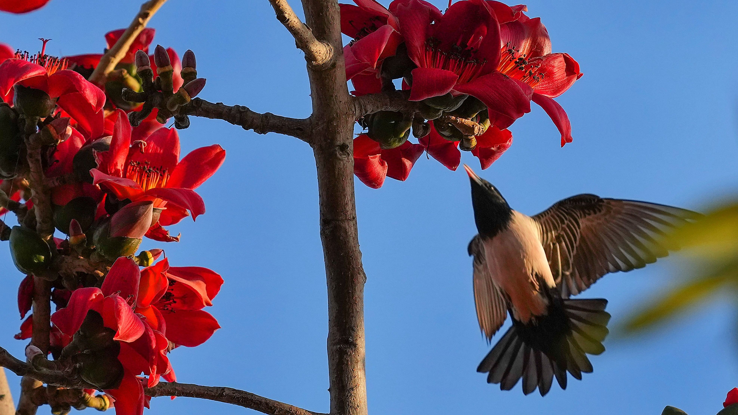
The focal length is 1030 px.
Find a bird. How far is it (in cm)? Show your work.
Pixel: (555, 275)
Edge pixels: (477, 370), (621, 200)
Size in pixels = sqrt((621 - 477)^2 + (370 - 200)^2) = 223 px
True size: about 18.5 cm
Depth = focal length * true size / size in pixels = 1030 * 18.5 / 223 = 85.4 cm
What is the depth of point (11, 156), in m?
0.501
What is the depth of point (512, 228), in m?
0.839
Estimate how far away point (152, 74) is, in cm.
48.7
